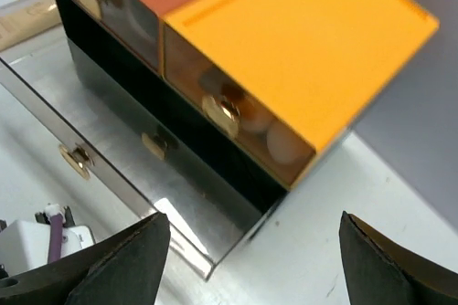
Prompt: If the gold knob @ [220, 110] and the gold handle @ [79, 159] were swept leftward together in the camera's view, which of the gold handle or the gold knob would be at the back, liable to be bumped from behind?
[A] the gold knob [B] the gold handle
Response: A

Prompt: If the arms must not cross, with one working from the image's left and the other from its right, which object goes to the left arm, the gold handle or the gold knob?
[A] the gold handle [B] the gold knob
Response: A

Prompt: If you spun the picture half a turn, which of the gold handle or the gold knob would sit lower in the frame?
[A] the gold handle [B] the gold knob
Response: B

